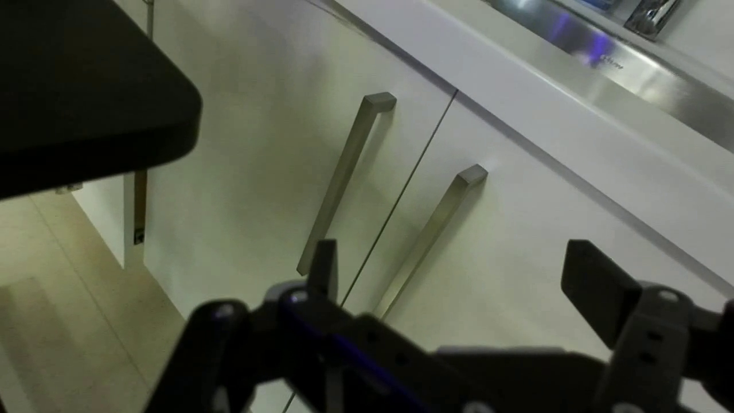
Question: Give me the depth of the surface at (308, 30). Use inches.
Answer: Around 16.3 in.

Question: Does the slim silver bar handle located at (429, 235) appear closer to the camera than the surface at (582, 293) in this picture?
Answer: No.

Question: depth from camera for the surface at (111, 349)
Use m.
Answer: Around 0.922 m.

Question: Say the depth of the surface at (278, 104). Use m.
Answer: Around 0.481 m.

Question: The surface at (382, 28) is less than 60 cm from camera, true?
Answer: Yes.

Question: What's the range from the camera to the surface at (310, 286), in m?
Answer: Around 0.123 m.

